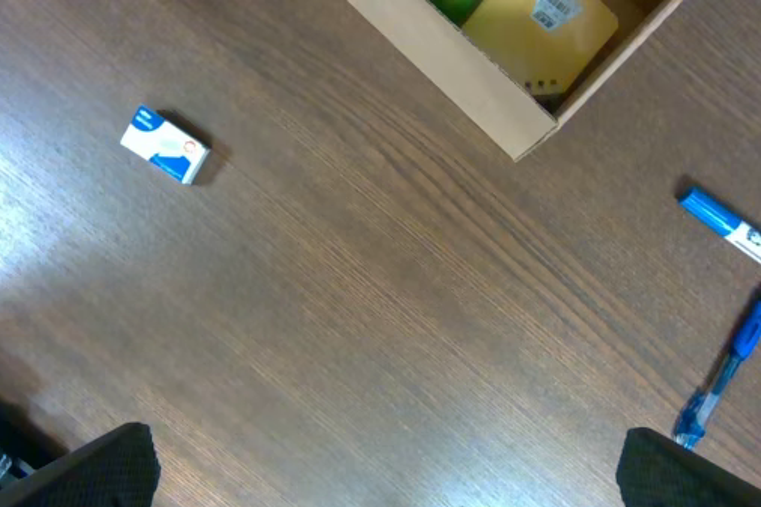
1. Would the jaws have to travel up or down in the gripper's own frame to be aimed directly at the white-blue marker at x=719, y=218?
down
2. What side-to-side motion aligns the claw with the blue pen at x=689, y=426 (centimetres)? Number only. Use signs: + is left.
-20.7
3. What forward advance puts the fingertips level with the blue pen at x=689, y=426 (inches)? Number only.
7.5
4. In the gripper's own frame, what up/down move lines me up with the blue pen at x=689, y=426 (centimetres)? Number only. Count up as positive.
-16.7
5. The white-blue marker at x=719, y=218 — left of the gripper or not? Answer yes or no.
no
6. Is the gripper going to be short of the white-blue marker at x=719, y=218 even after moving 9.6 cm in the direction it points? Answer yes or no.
yes
